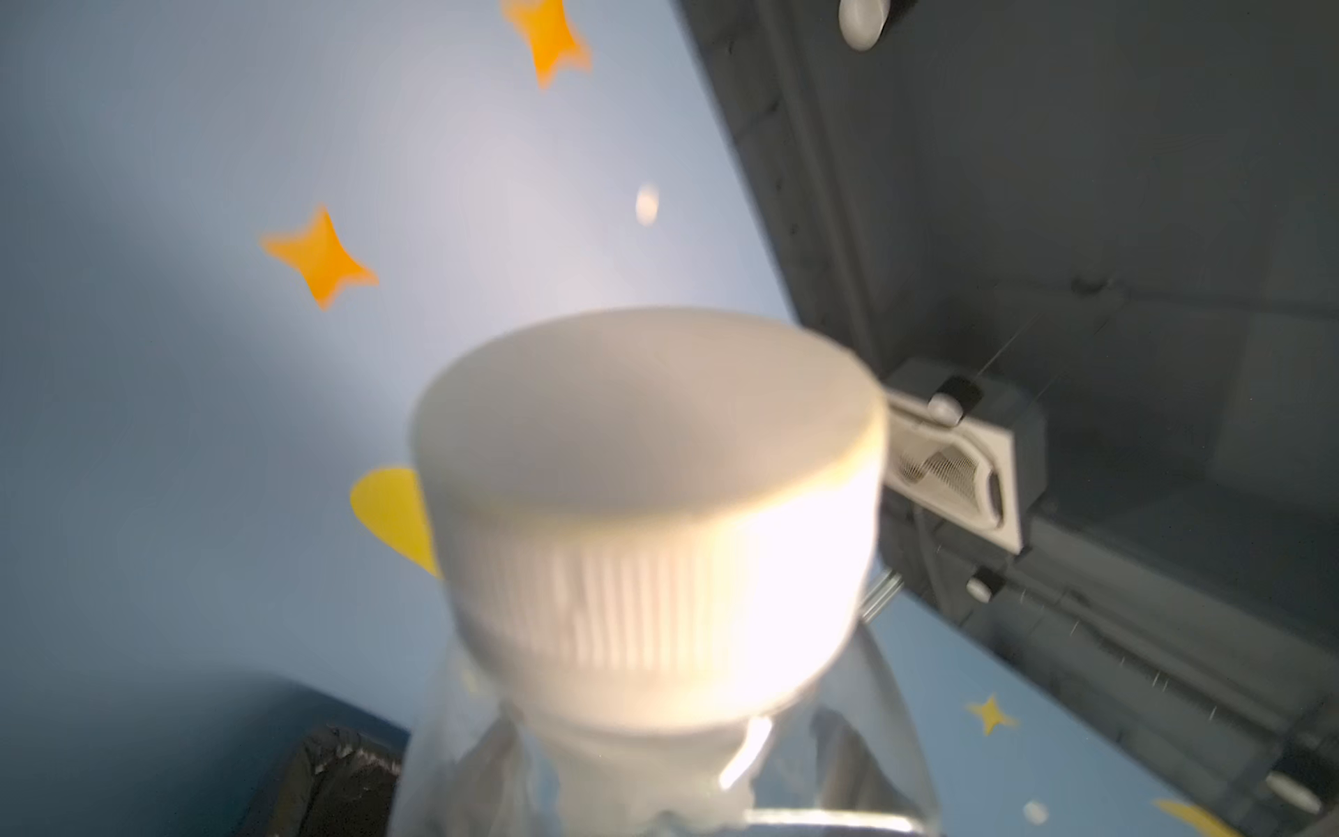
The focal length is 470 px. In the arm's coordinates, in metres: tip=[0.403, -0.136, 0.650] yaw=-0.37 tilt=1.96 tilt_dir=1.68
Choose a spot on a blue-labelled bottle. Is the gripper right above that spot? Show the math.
Blue-labelled bottle: at (616, 585)
Spot straight below the gripper: (655, 724)
Gap right in the image ~ -0.025 m
Gap up in the image ~ -0.026 m (measured in the arm's xy plane; from this camera angle, the point appears above the landing spot)
Image right, in the arm's axes = (cos(yaw), sin(yaw)) = (cos(-0.37), sin(-0.37)) = (0.932, -0.362)
Image up, in the arm's axes = (-sin(yaw), cos(yaw)) = (0.362, 0.932)
Move = gap right * image right + gap up * image up = -0.025 * (0.932, -0.362) + (-0.026) * (0.362, 0.932) = (-0.033, -0.015) m
Goal = tip + move = (0.403, -0.136) + (-0.033, -0.015) = (0.370, -0.151) m
Length of the move = sqrt((-0.033)**2 + (-0.015)**2) = 0.036 m
Lined up (within 0.02 m)? 0.036 >= 0.02, so no
